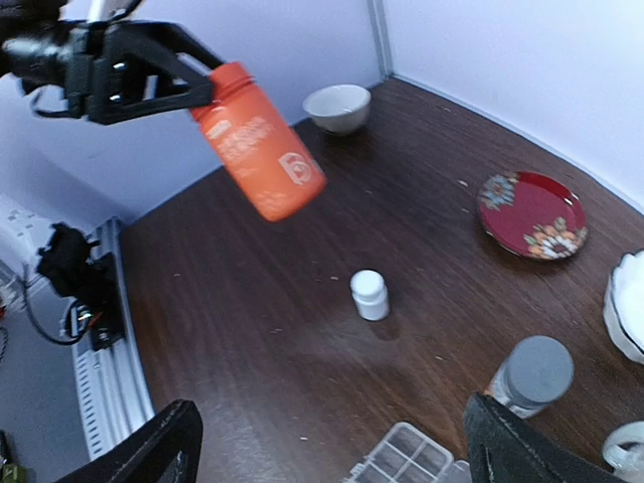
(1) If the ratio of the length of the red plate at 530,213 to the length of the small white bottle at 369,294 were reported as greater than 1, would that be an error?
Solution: No
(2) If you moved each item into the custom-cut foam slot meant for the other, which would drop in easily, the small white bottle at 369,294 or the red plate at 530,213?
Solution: The small white bottle
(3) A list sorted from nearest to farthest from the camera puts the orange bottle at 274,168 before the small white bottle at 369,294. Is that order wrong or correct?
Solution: Correct
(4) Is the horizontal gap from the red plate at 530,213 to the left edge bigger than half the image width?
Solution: Yes
